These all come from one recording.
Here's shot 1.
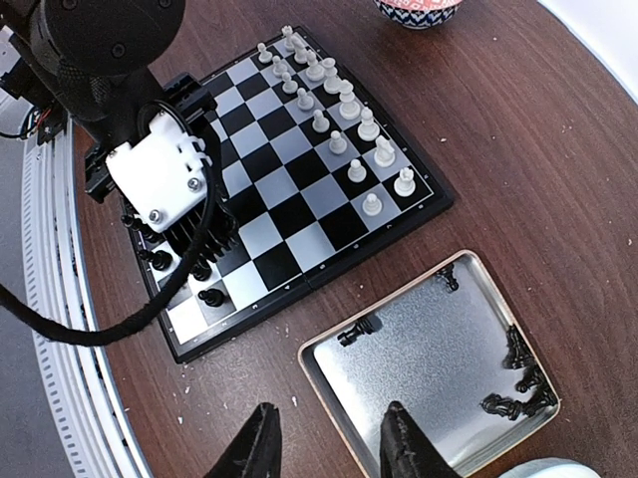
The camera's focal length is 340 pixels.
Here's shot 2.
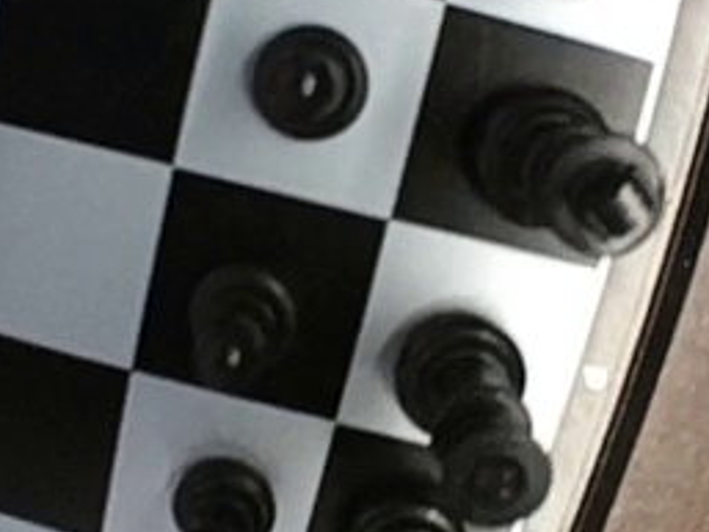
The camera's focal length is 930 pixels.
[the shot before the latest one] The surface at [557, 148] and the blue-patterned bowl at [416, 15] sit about 20.3 cm from each other.
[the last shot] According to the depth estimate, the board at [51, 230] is 13.1 cm from the camera.
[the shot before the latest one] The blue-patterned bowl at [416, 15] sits 29.7 cm from the camera.
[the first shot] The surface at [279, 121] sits 31.7 cm from the camera.
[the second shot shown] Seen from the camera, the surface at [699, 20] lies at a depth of 12.4 cm.
